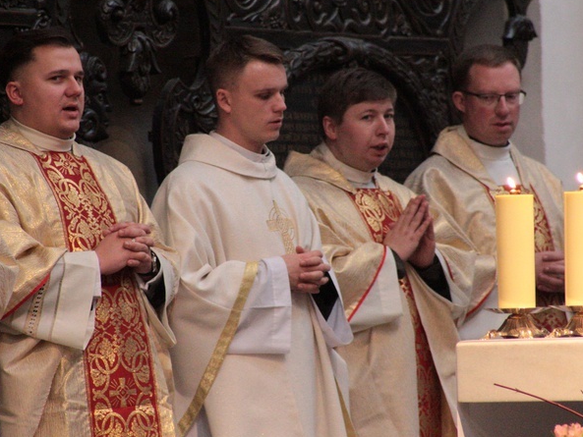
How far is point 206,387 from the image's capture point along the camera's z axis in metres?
9.82

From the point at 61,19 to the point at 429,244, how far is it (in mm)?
1966

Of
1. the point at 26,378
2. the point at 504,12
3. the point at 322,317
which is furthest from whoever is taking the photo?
the point at 504,12

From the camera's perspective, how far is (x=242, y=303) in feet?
32.2

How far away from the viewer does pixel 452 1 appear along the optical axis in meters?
15.0

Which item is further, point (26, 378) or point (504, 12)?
point (504, 12)

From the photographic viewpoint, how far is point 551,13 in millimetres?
15999

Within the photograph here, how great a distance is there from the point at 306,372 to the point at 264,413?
38 cm

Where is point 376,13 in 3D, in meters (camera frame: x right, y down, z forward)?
(0.49, -1.18, 14.29)

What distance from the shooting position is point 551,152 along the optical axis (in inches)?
625

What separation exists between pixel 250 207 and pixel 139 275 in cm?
113

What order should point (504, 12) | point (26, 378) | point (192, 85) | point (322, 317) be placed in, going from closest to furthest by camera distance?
point (26, 378) → point (322, 317) → point (192, 85) → point (504, 12)

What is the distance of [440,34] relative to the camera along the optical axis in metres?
14.8

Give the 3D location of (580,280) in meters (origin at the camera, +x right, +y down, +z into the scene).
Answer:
(0.62, 0.13, 5.28)

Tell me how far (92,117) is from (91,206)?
80.4 inches

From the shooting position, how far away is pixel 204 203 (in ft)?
33.4

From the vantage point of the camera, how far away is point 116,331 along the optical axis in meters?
9.15

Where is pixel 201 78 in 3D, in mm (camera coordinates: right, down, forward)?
(-457, -710, 12520)

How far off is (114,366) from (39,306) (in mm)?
430

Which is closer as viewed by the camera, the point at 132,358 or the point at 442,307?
the point at 132,358

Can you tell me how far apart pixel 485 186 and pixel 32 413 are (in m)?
4.42

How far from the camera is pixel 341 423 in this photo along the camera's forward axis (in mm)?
10339

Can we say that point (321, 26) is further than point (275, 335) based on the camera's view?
Yes
